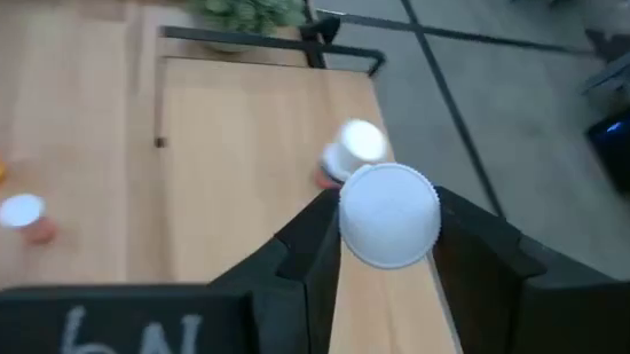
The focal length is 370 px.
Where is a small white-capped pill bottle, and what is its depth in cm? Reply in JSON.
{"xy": [390, 214], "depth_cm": 9.2}
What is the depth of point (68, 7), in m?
0.444
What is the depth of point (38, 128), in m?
0.368
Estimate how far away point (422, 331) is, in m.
0.280
